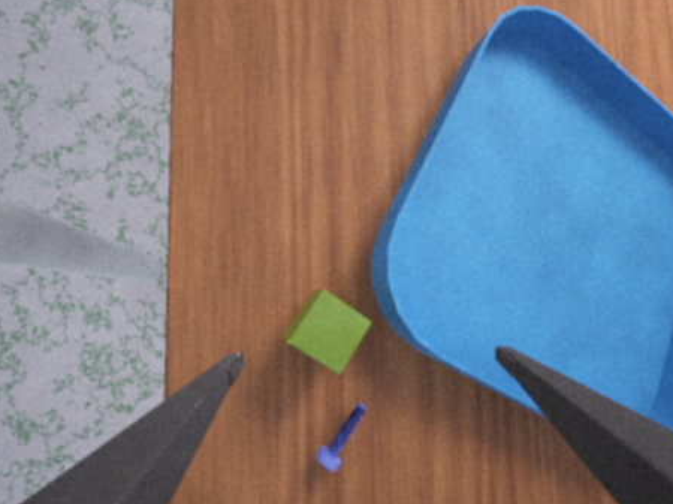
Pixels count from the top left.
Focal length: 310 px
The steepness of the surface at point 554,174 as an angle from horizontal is 0 deg.
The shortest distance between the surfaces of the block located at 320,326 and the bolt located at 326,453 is 3.1 cm.
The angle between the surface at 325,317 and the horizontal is 0 deg.
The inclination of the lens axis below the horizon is 74 deg.
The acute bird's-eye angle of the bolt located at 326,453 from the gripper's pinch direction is 51 deg.
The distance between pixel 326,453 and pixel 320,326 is 8.1 cm.
